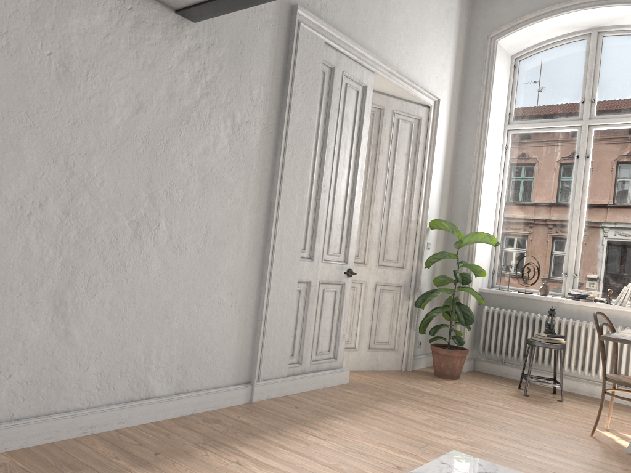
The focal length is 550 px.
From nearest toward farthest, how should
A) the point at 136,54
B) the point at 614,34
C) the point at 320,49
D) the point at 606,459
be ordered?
the point at 136,54 < the point at 606,459 < the point at 320,49 < the point at 614,34

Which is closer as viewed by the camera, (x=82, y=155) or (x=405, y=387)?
(x=82, y=155)

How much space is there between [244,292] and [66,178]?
1.47m

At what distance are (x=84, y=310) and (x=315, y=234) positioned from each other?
202 cm

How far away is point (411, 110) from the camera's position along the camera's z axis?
570 centimetres

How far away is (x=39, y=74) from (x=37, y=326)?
1.25 metres

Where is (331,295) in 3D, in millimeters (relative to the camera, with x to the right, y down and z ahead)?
(136, 475, 4736)

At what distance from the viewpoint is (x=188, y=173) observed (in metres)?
3.41

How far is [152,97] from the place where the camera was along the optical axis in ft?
10.4

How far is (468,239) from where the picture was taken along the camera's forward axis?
18.7ft

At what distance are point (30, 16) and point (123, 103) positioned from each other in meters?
0.60

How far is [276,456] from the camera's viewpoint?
2.97 m

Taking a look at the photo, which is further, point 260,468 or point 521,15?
point 521,15

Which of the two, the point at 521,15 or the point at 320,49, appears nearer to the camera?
the point at 320,49

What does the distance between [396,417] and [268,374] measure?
991 millimetres

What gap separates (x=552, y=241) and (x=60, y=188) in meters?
5.15

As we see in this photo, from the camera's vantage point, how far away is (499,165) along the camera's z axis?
6.47m

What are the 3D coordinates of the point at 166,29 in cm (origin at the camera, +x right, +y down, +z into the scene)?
(-88, -124, 321)

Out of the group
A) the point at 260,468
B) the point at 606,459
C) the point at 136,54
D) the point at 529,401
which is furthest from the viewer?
the point at 529,401

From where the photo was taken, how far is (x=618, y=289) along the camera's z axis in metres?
5.65

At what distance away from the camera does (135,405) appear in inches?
126

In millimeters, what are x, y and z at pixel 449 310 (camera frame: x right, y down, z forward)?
(1450, 746, 5912)

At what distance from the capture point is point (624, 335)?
13.1 feet
